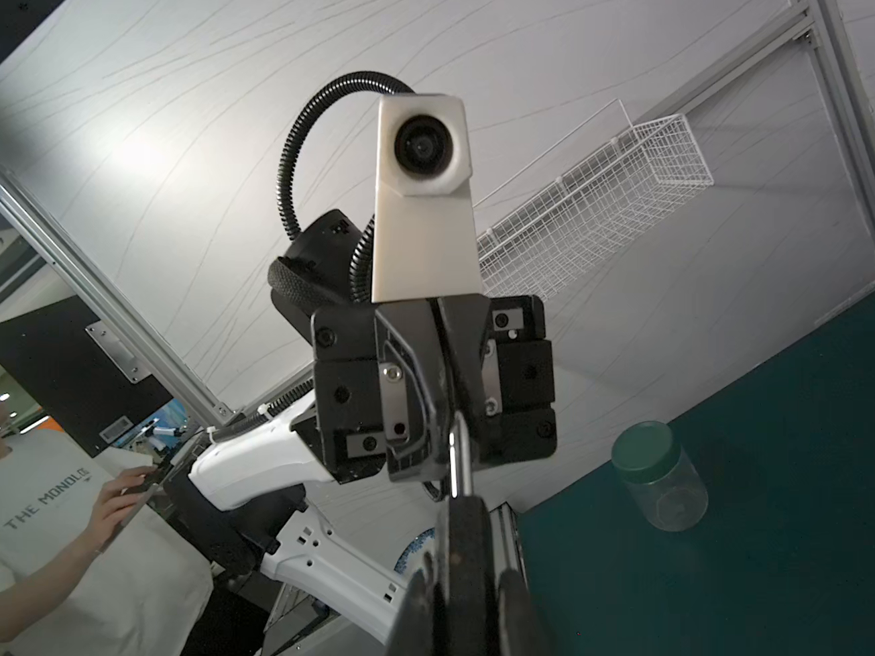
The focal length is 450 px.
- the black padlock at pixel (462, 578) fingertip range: 10 mm
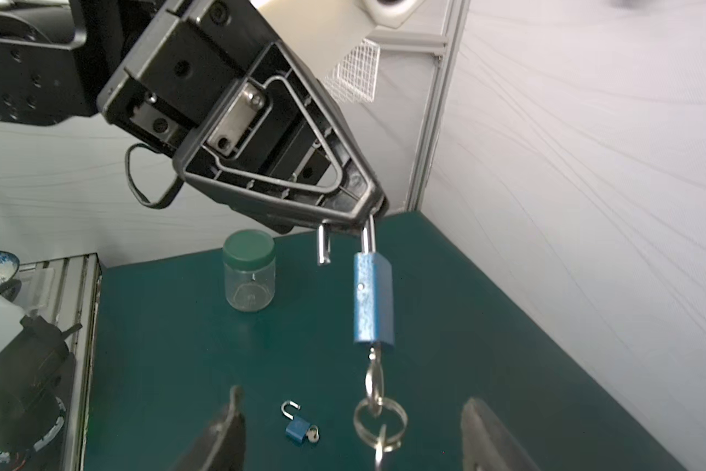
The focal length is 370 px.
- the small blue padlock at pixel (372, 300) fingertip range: 29 mm
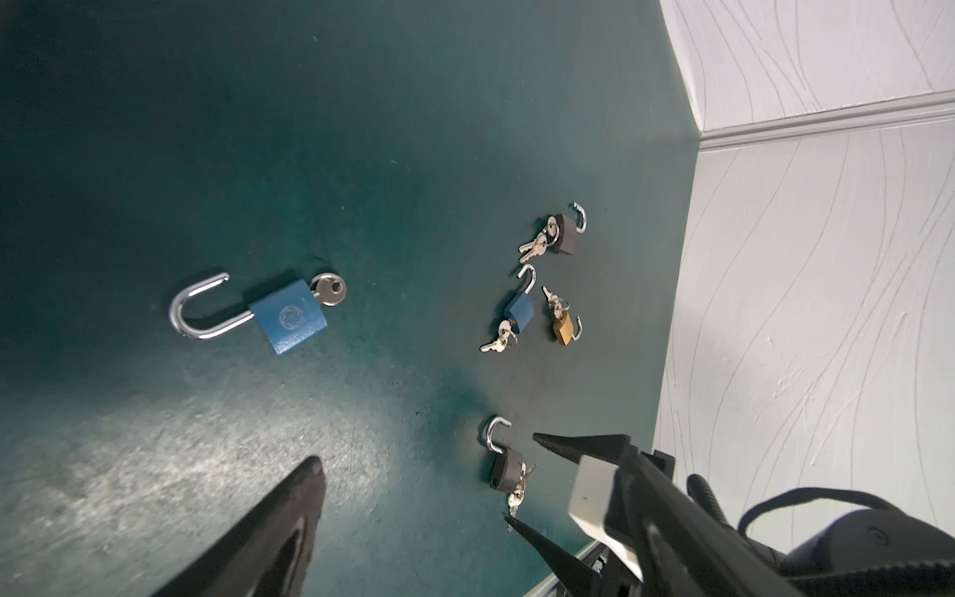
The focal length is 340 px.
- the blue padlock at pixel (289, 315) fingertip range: 104 mm
